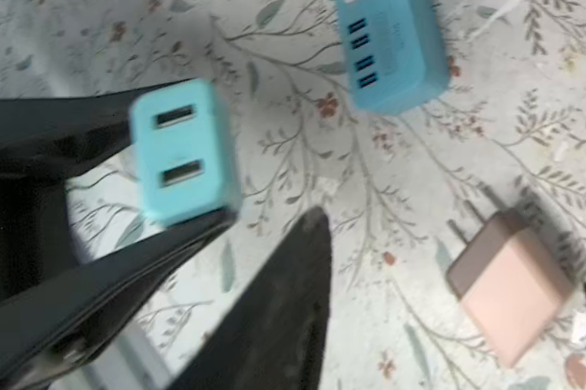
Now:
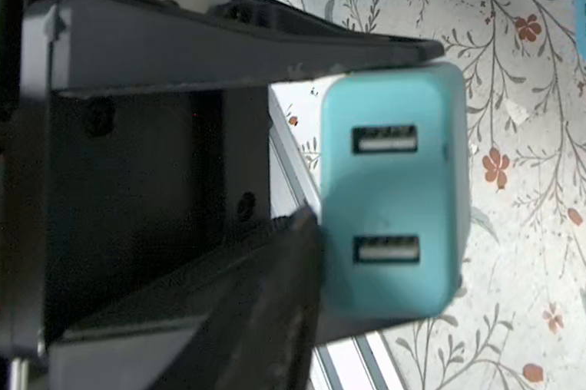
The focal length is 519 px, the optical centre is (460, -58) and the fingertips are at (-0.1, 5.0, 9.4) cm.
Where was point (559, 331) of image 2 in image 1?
[393, 375]
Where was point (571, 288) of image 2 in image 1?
[396, 328]
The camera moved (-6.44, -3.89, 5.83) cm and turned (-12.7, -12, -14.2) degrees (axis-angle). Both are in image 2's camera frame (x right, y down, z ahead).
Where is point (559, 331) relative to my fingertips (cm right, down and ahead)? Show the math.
In image 1: (393, 375)
Lens distortion: small
With the camera's turn undone = (393, 375) rotated by (12.7, 12, 14.2) degrees = (428, 190)
Parallax in y = 190 - 331 = -141 px
Pixels from centre = 190 - (-58) = 248 px
Depth = (focal length * move down - pixels from centre * move ahead) / parallax = (519 * (-3.89) - 248 * 5.83) / (-141) = (-2018.91 - 1445.84) / (-141) = -3464.75 / (-141) = 24.6 cm
Right of the camera ~ 4.8 cm
Down from the camera ~ 17.3 cm
From the fingertips = (right, down, depth) - fingertips = (4.8, 17.3, 24.6) - (-0.1, 5.0, 9.4) = (4.9, 12.3, 15.2) cm
If I closed now, would that point be between the fingertips? no
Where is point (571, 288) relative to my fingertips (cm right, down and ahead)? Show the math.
In image 1: (396, 328)
Lens distortion: small
With the camera's turn undone = (396, 328) rotated by (12.7, 12, 14.2) degrees = (438, 158)
Parallax in x = 438 - 571 = -133 px
Pixels from centre = 438 - 460 = -22 px
Depth = (focal length * move right - pixels from centre * move ahead) / parallax = (519 * (-6.44) - (-22) * 5.83) / (-133) = (-3342.36 - (-128.26)) / (-133) = -3214.1 / (-133) = 24.2 cm
Right of the camera ~ 5.2 cm
Down from the camera ~ 15.2 cm
From the fingertips = (right, down, depth) - fingertips = (5.2, 15.2, 24.2) - (-0.1, 5.0, 9.4) = (5.3, 10.2, 14.8) cm
If I closed now, would that point be between the fingertips? no
